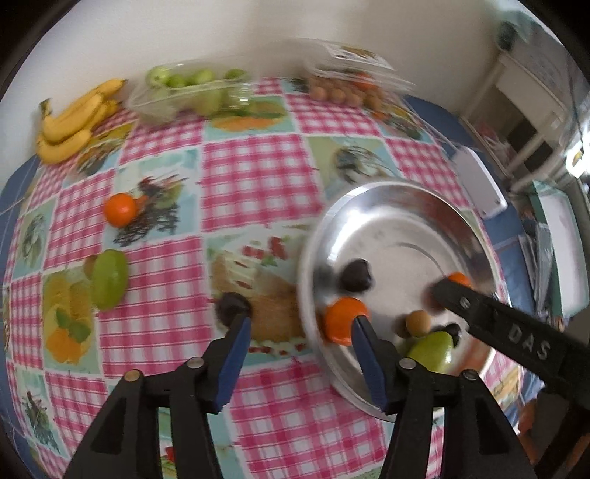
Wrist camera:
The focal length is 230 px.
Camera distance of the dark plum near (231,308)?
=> The dark plum near (231,308) sits about 158 millimeters away.
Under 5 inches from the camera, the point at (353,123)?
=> no
